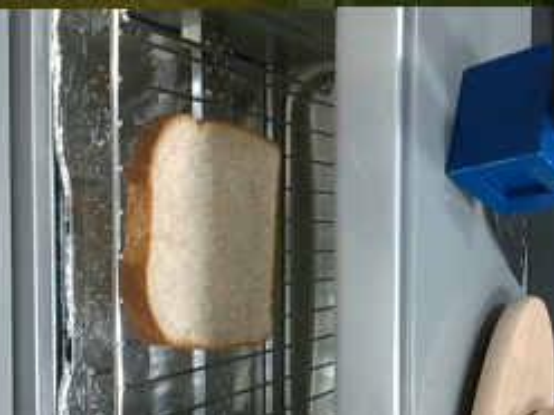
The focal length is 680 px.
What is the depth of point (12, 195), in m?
0.31
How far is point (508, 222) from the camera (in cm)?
35.2
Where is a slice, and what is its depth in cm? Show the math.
Position in the image: (204, 179)
Edge pixels: (194, 346), (207, 121)
Span in pixels = sqrt((207 - 194)^2 + (346 - 121)^2) = 225 px
True span ≈ 10.0 cm
Distance = focal length * true span / span in pixels = 680 * 10.0 / 225 = 30.2 cm
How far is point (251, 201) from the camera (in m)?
0.33
